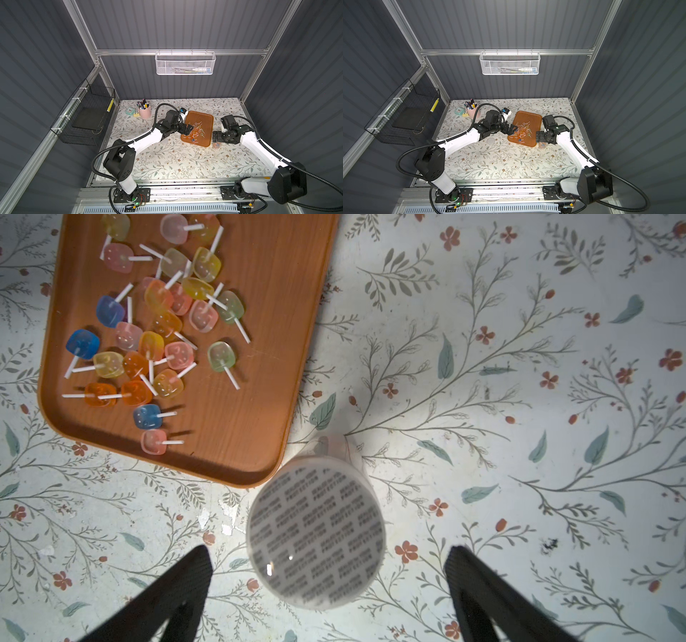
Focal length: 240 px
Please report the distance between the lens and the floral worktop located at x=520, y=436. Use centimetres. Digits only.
20.1
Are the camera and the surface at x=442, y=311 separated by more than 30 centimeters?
No
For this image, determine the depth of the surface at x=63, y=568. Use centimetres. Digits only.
23.3
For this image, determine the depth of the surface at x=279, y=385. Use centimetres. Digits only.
20.7
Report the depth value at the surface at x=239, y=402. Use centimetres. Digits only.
21.0
